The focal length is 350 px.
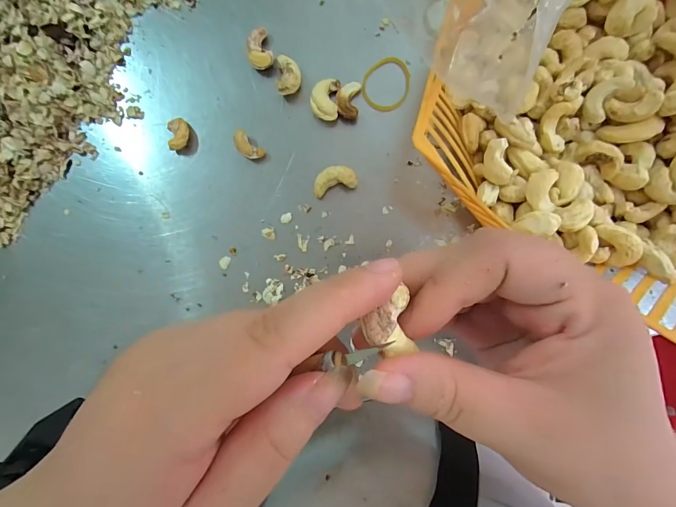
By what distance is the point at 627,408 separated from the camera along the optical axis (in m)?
0.098

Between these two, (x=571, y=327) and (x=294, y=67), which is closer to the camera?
(x=571, y=327)

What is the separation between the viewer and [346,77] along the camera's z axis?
227mm

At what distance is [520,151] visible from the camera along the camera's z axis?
19.0 cm

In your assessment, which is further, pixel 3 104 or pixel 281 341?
pixel 3 104

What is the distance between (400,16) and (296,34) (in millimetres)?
69

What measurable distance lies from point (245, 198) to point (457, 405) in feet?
0.589

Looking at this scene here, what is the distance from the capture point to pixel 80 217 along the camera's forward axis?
9.42 inches

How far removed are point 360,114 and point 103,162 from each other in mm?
178

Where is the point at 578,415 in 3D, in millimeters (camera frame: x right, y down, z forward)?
(67, 45, 97)

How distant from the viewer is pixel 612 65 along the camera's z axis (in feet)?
0.647

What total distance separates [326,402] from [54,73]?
10.77 inches

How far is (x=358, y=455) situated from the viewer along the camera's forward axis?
251 mm

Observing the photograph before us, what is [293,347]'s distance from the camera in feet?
0.296

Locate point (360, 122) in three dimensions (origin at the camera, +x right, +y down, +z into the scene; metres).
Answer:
(0.014, -0.086, 0.230)

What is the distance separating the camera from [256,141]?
23.0 centimetres

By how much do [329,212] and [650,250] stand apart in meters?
0.177

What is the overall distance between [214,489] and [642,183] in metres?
0.240

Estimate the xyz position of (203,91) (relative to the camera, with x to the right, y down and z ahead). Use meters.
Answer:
(-0.090, -0.110, 0.235)

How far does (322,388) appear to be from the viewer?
10.5cm
